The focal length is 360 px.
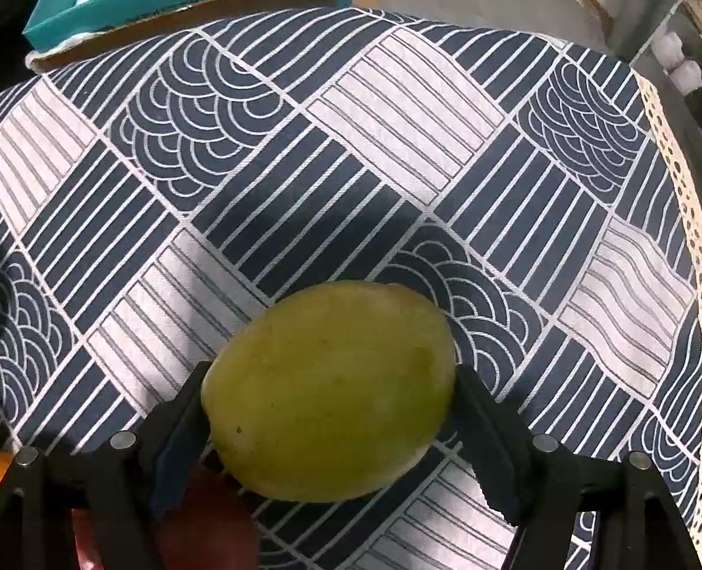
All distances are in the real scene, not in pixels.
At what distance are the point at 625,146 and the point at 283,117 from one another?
0.192 meters

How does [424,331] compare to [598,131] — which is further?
[598,131]

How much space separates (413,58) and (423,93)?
20mm

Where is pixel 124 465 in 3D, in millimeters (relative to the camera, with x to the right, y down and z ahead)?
(-49, 40, 60)

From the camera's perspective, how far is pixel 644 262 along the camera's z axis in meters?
0.141

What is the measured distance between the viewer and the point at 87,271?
0.134 meters

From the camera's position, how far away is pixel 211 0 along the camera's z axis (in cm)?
24.3

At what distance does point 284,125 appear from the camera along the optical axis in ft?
0.484

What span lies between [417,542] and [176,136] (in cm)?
20.6

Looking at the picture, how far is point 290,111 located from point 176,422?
0.436ft

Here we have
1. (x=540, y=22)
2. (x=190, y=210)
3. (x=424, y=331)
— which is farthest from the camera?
(x=540, y=22)

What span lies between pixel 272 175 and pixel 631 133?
0.681 ft

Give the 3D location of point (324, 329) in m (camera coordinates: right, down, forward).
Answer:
(-0.006, 0.011, 0.087)

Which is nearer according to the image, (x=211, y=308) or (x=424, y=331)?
(x=424, y=331)

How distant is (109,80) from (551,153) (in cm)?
23.2

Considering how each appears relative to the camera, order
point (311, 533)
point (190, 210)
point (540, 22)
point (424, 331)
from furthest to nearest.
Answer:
point (540, 22)
point (190, 210)
point (311, 533)
point (424, 331)

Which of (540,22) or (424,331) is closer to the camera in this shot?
(424,331)

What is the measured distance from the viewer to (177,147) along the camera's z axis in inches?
5.65

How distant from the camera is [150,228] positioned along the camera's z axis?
14.0cm

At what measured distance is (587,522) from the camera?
0.386ft

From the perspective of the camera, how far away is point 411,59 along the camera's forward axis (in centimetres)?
15.1

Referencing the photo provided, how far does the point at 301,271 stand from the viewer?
0.143 metres

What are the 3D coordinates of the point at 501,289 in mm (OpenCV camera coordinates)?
(64, 2, 146)
